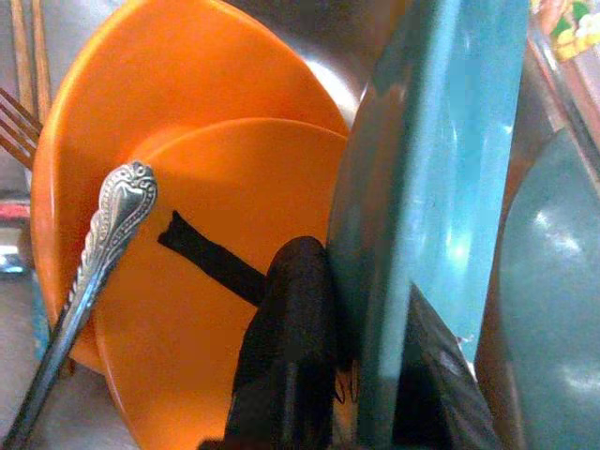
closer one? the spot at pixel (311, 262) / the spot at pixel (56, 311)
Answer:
the spot at pixel (311, 262)
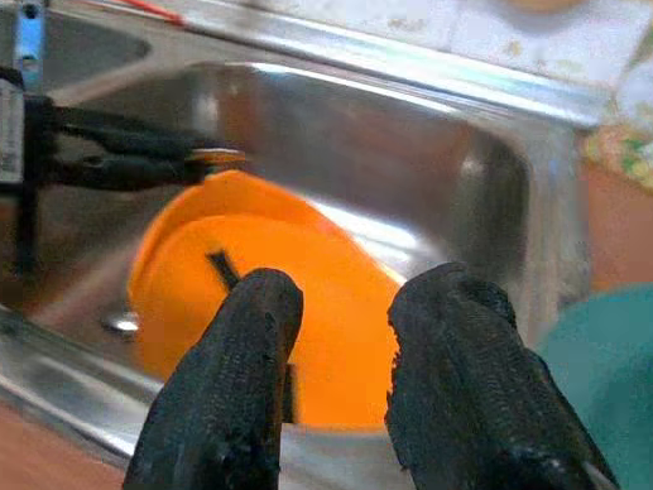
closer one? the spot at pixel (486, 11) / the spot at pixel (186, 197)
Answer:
the spot at pixel (186, 197)
